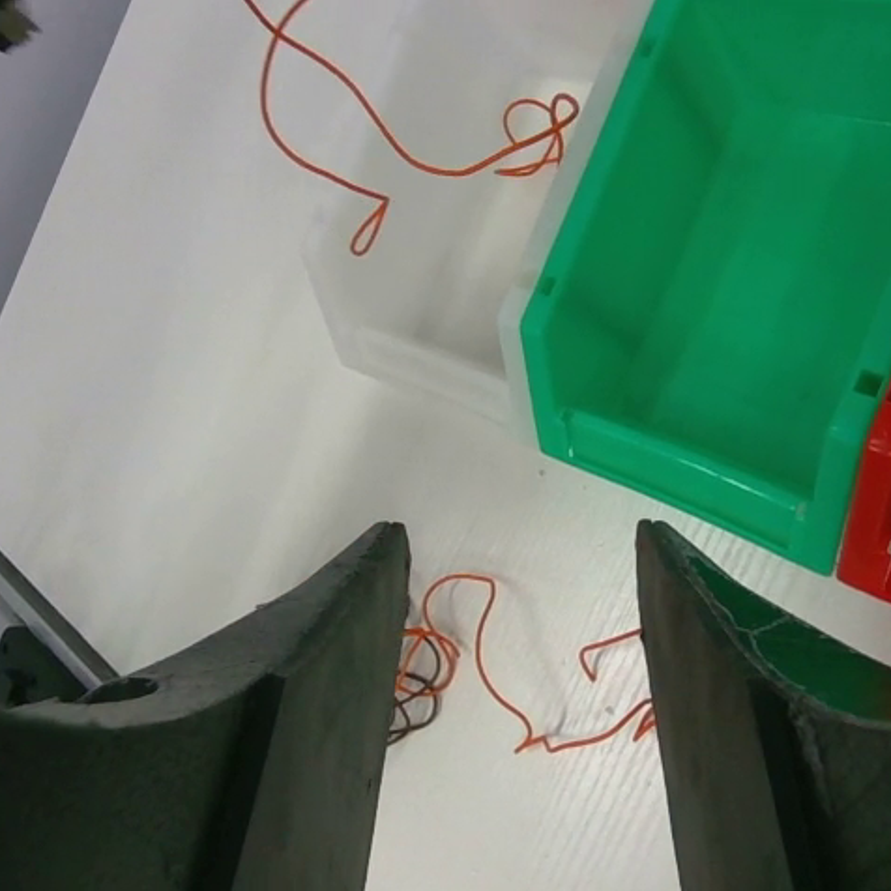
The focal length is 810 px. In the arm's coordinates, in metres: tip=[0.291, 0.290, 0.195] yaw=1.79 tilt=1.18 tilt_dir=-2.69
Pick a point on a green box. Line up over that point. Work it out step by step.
Green box: at (796, 131)
Going straight down, the gripper lands at: (756, 585)
Gap right in the picture: about 0.030 m
Gap up in the picture: about 0.180 m
Picture right, in the arm's axes = (cos(yaw), sin(yaw)) = (cos(1.79), sin(1.79)) = (-0.217, 0.976)
Picture up, in the arm's axes = (-sin(yaw), cos(yaw)) = (-0.976, -0.217)
Move = gap right * picture right + gap up * picture up = 0.030 * (-0.217, 0.976) + 0.180 * (-0.976, -0.217) = (-0.182, -0.010) m
Goal = tip + move = (0.291, 0.290) + (-0.182, -0.010) = (0.109, 0.280) m
Distance to move = sqrt((-0.182)^2 + (-0.010)^2) = 0.182 m
Lined up before the move (within 0.02 m)? 0.182 >= 0.02, so no
